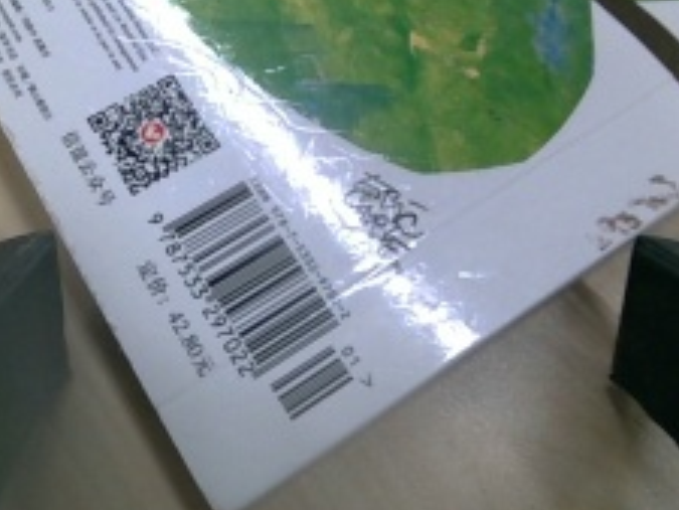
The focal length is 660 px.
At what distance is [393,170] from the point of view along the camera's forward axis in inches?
4.21

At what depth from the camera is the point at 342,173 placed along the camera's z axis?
10.6 centimetres

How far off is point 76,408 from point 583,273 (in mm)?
82

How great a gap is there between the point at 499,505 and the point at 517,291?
0.032 m

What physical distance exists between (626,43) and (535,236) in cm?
4.1

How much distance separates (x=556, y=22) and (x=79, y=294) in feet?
0.311

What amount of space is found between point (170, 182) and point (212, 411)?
0.120 ft

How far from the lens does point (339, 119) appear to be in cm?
10.9

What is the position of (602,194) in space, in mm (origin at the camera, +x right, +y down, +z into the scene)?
(42, -10, 108)

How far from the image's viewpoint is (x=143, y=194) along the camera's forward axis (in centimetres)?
10.2

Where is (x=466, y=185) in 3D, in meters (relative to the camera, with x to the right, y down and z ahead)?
(0.020, -0.011, 0.107)

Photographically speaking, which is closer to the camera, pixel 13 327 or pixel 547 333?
pixel 13 327

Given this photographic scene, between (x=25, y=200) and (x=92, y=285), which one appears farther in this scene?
(x=25, y=200)

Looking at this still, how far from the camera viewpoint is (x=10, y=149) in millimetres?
115

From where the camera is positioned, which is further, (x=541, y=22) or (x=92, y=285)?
(x=541, y=22)

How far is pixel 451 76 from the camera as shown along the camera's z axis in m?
0.113

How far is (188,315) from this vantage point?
9.8cm

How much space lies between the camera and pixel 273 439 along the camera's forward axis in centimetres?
9.4

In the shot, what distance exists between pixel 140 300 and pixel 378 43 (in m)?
0.059

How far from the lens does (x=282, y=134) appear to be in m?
0.107

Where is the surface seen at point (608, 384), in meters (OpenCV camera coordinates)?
(0.043, 0.021, 0.111)
